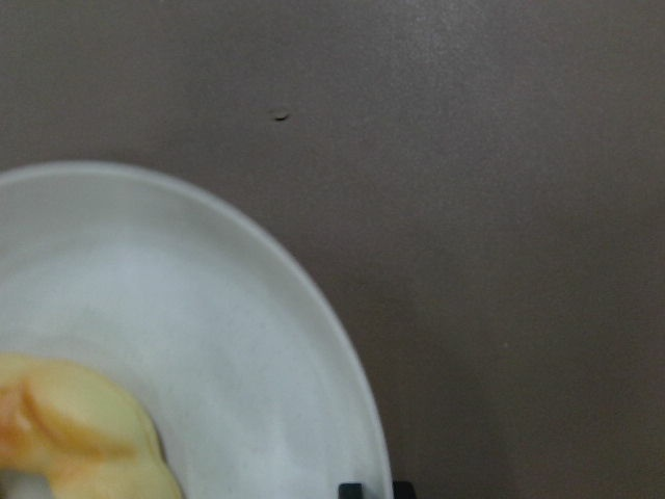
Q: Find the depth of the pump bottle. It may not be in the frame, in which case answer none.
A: none
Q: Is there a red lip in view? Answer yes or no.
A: no
Q: What distance separates the donut at pixel (x=72, y=430) from point (x=80, y=235)? It may not be in the frame, in which case answer none.
A: 6.5cm
